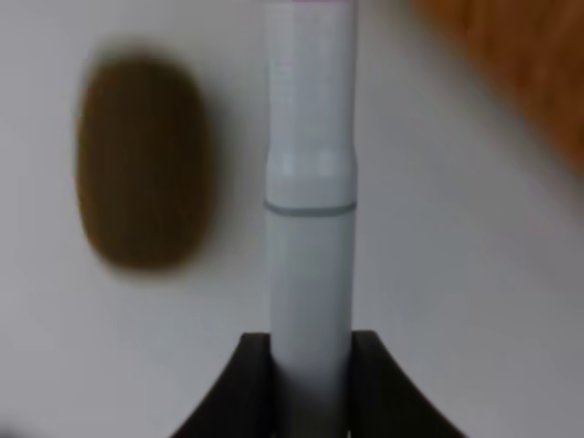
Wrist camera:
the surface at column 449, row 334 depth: 26.7 cm.
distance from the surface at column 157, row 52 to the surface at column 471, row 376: 21.8 cm.
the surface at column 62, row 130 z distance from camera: 26.7 cm.
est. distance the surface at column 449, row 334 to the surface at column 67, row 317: 18.3 cm.
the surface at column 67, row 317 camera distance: 26.4 cm.
